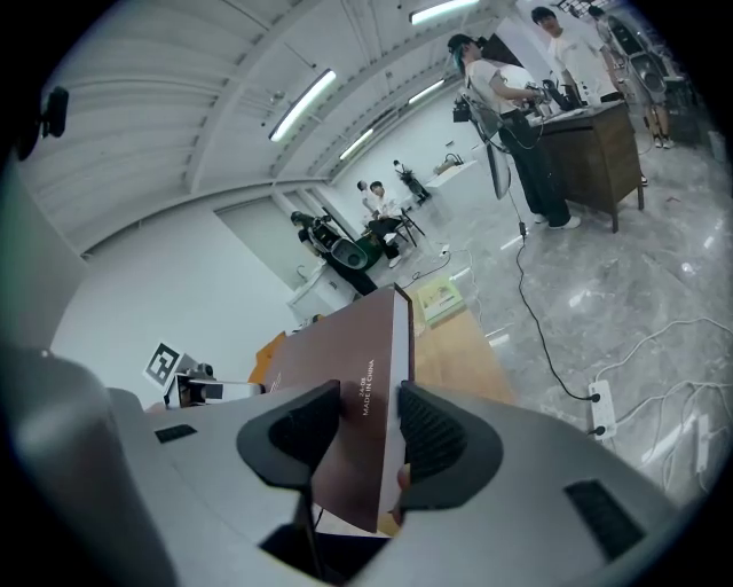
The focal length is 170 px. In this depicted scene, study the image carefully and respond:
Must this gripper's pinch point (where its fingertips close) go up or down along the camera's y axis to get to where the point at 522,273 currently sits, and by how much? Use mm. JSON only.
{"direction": "up", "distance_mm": 205}

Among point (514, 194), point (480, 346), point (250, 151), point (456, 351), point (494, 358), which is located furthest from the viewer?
point (250, 151)

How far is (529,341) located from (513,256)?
787 millimetres

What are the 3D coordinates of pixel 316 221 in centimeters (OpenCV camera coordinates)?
(-68.5, -91.2, 201.4)

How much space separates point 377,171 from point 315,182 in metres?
2.08

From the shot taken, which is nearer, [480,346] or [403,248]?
[480,346]

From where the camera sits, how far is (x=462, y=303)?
0.60 metres

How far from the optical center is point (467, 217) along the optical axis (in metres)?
2.24

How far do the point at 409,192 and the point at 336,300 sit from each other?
5082 mm

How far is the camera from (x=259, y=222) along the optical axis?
267.6 centimetres

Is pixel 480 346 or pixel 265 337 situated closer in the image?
pixel 480 346

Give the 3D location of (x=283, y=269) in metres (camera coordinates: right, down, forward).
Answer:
(-1.430, -0.402, 2.616)

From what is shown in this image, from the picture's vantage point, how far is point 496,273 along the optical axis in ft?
3.91

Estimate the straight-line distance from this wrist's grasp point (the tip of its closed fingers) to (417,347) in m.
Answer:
0.59

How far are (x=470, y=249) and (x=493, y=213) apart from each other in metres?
0.73

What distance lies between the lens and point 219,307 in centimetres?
148.1

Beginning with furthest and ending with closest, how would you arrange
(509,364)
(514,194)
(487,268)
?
(514,194), (487,268), (509,364)

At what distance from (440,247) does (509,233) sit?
36.22 inches

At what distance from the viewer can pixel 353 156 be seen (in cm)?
488.9

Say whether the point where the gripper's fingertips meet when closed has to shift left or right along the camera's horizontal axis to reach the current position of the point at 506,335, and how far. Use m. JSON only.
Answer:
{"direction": "right", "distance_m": 0.779}

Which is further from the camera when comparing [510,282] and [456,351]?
[510,282]

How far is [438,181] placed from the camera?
2.73 meters

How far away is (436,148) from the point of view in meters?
4.49

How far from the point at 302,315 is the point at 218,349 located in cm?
113.6

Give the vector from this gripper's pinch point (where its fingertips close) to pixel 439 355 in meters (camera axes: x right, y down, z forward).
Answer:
(0.236, 0.154, 0.440)

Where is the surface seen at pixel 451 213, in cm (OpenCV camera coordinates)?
(132.9, -134.1, 256.4)

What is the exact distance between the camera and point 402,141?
450.8cm
